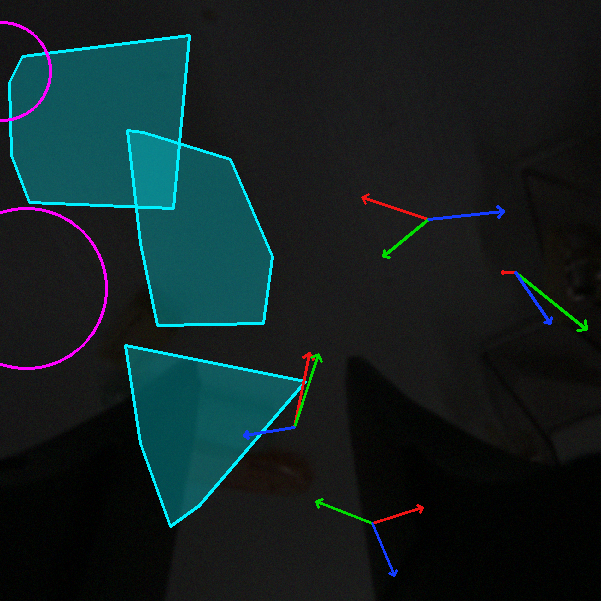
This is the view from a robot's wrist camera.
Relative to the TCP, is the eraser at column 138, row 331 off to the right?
Nope.
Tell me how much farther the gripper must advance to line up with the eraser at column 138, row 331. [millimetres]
~48 millimetres.
